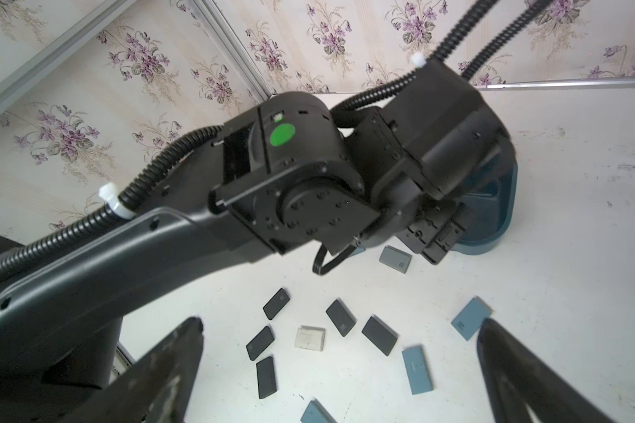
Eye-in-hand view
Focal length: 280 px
Input: Is the blue eraser @ column 475, row 314 on the left or right of the gripper as seen in the photo?
1: left
2: right
Output: 2: right
Input: Is the grey eraser @ column 395, row 257 less than 700 mm from the gripper's fingertips?
1: No
2: Yes
Output: 2: Yes
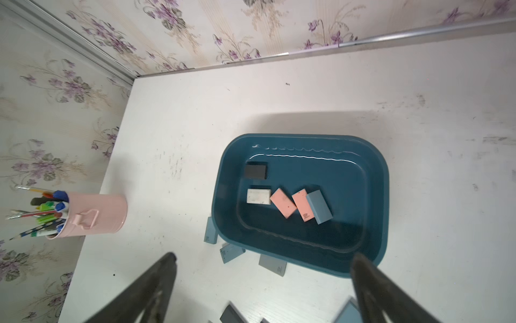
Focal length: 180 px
Input: Is the teal storage box @ column 339, row 165 on the left or right of the gripper as seen in the photo?
1: right
2: left
Output: 1: right
Input: Is the blue eraser @ column 323, row 216 less than 500 mm from the gripper's fingertips?
1: No
2: Yes
Output: 2: Yes
